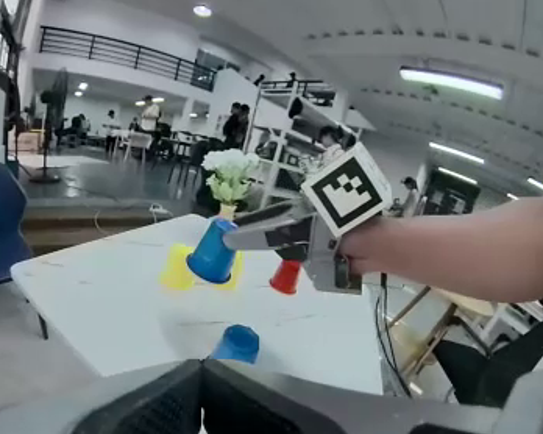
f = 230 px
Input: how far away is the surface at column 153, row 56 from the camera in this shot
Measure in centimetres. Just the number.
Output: 443
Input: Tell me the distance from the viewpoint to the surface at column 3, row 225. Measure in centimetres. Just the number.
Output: 68
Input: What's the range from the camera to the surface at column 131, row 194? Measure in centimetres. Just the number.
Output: 267
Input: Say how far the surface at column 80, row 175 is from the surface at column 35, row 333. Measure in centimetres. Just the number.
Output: 288
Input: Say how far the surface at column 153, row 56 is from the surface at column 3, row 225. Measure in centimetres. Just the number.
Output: 542
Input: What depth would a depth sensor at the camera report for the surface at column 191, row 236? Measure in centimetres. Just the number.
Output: 70
